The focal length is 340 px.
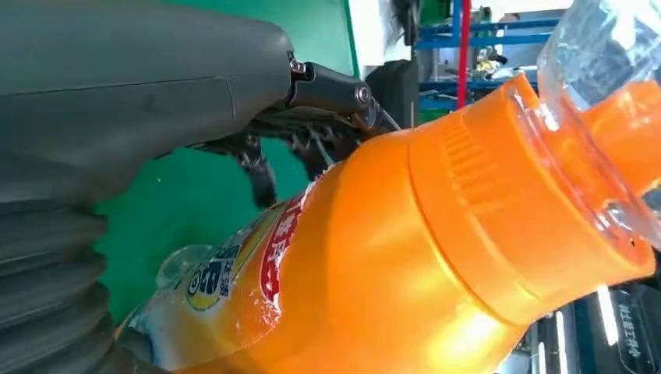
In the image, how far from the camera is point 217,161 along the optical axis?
402mm

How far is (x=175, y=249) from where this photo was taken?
355mm

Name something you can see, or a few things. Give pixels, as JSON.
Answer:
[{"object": "bottle", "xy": [390, 257]}]
